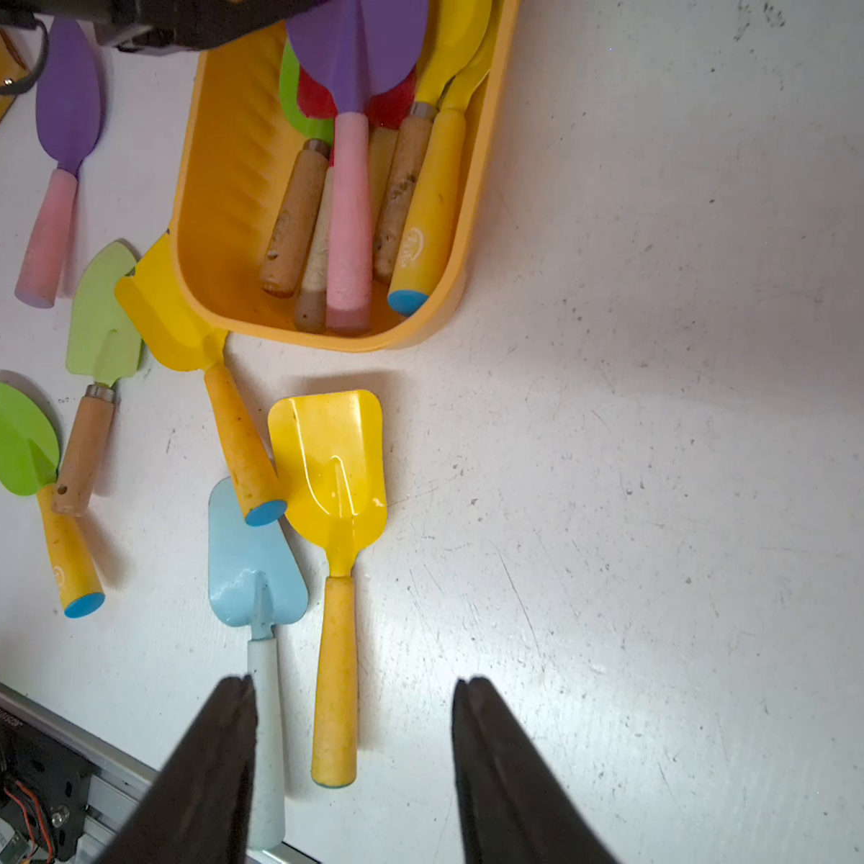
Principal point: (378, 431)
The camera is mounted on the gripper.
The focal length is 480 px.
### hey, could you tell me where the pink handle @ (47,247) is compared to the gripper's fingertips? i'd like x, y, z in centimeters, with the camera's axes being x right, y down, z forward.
(-23.8, -17.9, 26.8)

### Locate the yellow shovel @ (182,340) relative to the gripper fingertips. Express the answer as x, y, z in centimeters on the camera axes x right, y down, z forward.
(-12.8, -11.0, 24.5)

